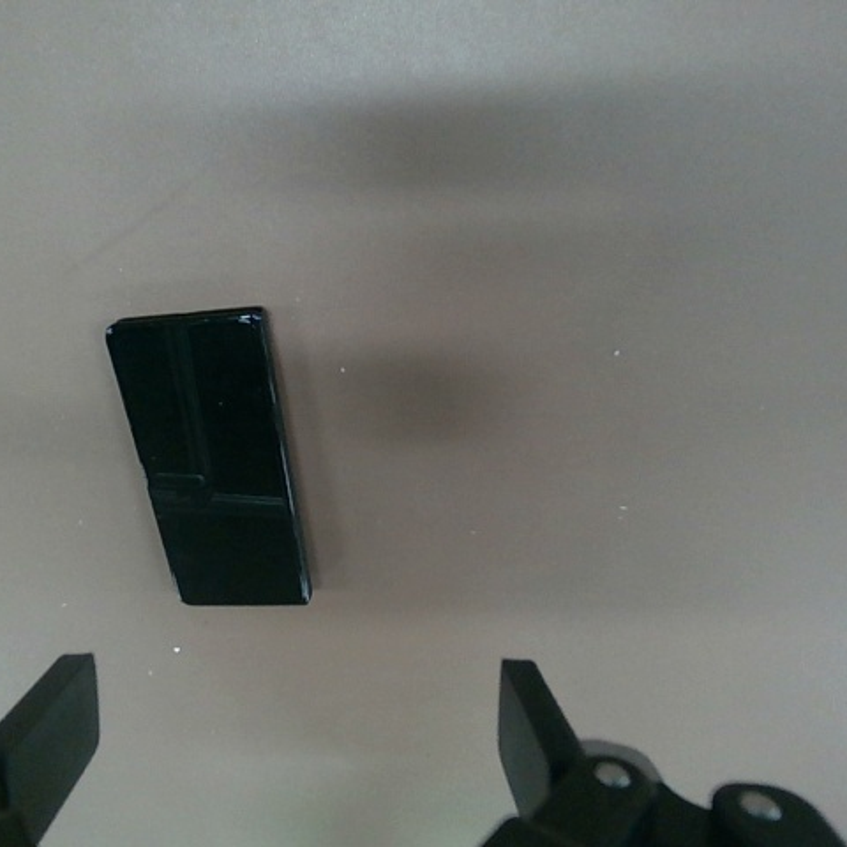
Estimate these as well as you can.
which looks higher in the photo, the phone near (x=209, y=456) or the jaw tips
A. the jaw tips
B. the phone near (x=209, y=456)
B
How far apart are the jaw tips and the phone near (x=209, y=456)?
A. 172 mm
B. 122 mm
A
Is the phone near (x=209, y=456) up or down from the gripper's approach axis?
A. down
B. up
B
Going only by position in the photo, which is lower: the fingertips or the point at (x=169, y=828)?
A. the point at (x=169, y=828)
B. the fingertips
A
